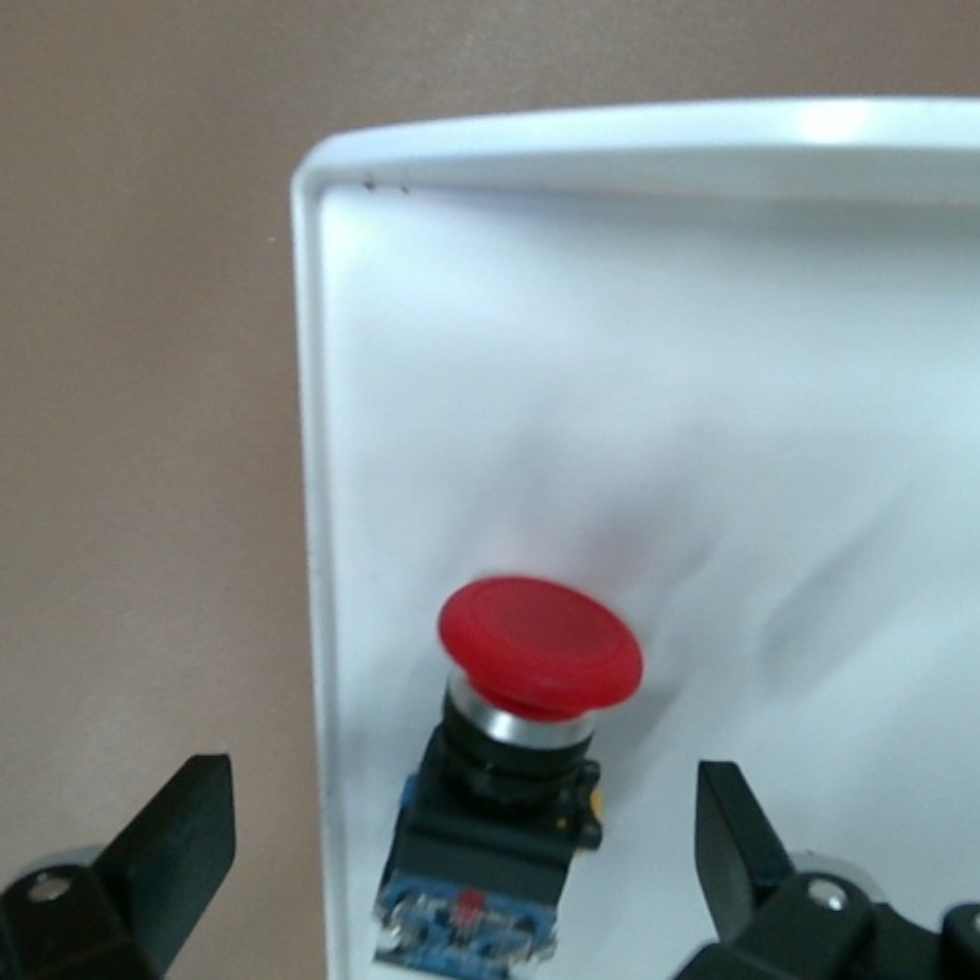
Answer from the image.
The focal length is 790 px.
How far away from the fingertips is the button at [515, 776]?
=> 0.7 inches
